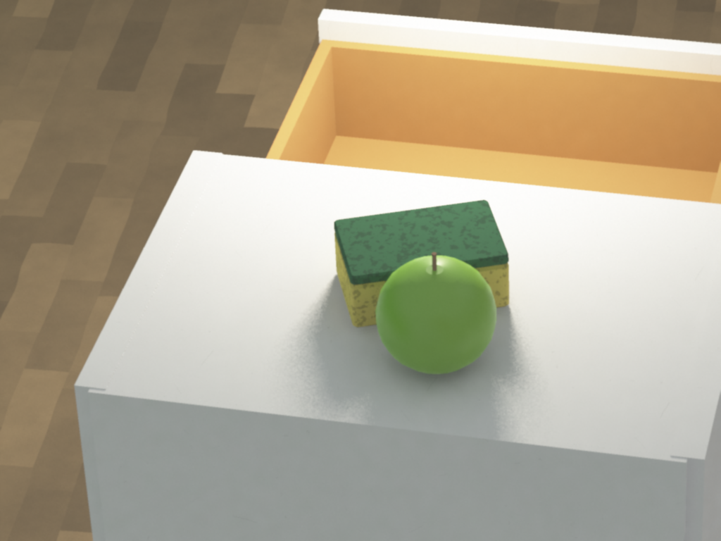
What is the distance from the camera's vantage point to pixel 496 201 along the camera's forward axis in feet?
5.64

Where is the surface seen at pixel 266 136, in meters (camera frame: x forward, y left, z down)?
(2.784, 0.086, -0.123)

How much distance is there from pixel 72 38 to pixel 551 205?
1.30m

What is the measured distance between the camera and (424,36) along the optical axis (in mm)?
1917

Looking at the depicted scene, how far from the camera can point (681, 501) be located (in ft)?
5.04

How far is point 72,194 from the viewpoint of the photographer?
2.72 metres

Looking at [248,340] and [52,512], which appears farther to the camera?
[52,512]

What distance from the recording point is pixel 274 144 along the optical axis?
1.84m

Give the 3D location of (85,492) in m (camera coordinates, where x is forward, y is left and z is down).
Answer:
(2.379, 0.216, 0.174)

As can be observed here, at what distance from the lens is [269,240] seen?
1.70m

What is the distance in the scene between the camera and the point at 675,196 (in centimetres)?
189.5

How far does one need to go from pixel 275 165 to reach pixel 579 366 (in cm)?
25.9

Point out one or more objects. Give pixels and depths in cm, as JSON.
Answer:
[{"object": "sponge", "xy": [413, 239], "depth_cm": 163.0}]

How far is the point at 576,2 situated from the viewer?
2.96 meters

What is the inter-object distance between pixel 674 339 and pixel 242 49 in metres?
1.36

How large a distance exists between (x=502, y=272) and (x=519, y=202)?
0.10m

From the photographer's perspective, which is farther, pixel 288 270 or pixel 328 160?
pixel 328 160

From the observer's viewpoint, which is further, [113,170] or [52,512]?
[113,170]
